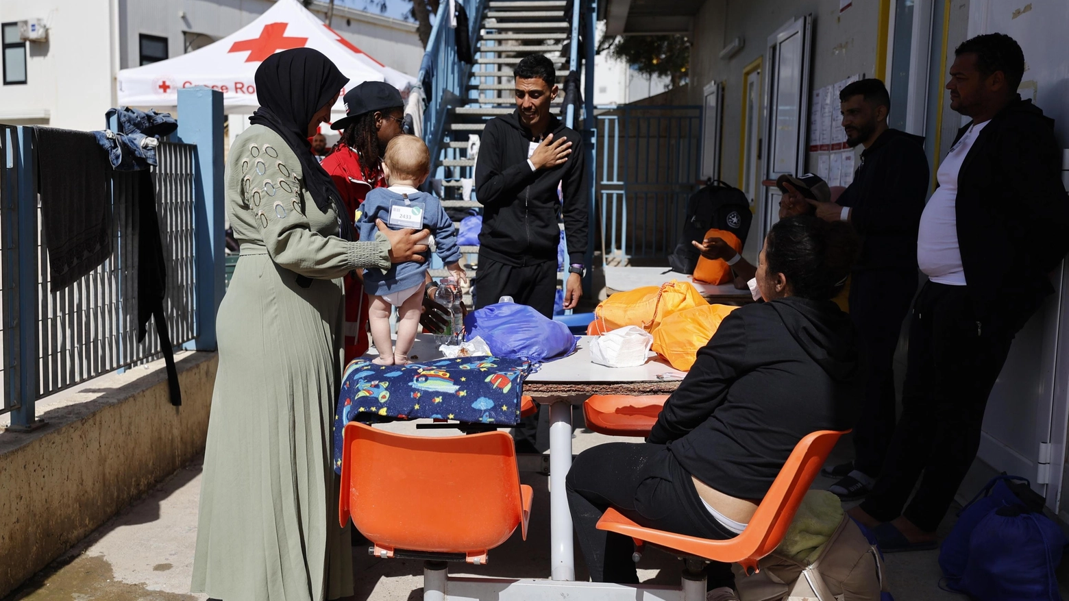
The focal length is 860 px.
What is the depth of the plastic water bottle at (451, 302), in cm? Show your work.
Endpoints: (448, 278), (448, 344)
Actual size ≈ 25.1 cm
Size in pixels = 344 - 278 = 66 px
Distance from the camera = focal length · actual size / size in pixels = 860 · 25.1 / 66 = 327.1 cm
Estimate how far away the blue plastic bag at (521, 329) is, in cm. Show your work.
Endpoints: (465, 320), (576, 345)
Actual size ≈ 39.9 cm
Size in pixels = √((576 - 465)² + (345 - 320)²) = 114 px
Distance from the camera = focal length · actual size / size in pixels = 860 · 39.9 / 114 = 301.0 cm
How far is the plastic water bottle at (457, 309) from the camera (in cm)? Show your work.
Endpoints: (456, 283), (459, 342)
Actual size ≈ 21.9 cm
Size in pixels = √((459 - 456)² + (342 - 283)²) = 59 px
Distance from the camera = focal length · actual size / size in pixels = 860 · 21.9 / 59 = 319.2 cm
